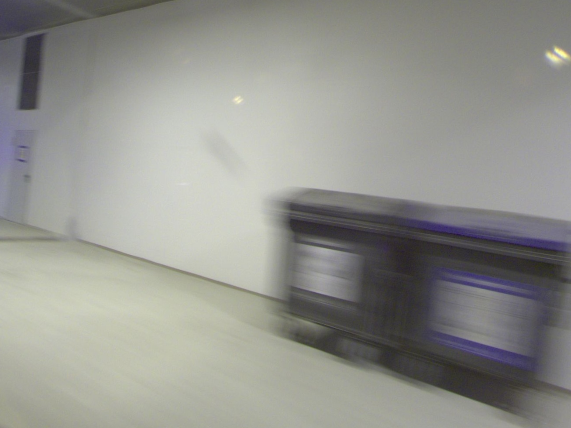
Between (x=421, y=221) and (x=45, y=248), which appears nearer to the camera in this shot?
(x=421, y=221)

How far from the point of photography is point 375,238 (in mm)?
3571

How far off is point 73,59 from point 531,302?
30.9 ft

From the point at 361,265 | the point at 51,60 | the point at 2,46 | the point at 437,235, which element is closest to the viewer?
the point at 437,235

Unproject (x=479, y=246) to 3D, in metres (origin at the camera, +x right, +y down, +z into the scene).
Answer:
(1.46, 0.24, 3.11)

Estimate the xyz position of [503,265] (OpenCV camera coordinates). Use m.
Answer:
(1.61, 0.37, 3.06)

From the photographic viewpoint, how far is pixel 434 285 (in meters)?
3.35

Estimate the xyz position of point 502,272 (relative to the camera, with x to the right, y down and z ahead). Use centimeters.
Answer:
(159, 41, 304)

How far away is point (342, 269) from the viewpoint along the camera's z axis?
147 inches

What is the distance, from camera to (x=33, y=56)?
10419 mm

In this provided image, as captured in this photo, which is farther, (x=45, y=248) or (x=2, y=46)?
(x=2, y=46)

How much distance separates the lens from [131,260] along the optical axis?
7498mm

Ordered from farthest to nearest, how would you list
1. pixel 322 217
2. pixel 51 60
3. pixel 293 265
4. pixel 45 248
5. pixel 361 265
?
1. pixel 51 60
2. pixel 45 248
3. pixel 293 265
4. pixel 322 217
5. pixel 361 265

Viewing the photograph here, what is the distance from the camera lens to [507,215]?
11.2ft

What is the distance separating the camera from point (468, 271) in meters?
3.21

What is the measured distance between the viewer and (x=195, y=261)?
262 inches

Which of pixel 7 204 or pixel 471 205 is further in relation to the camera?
pixel 7 204

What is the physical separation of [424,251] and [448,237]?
0.78 ft

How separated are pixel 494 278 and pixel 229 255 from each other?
12.9 feet

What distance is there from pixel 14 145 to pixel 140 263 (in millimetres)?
5670

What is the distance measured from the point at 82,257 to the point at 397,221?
5.63 meters

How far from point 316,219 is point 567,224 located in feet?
6.53

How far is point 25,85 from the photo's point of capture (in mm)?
10509
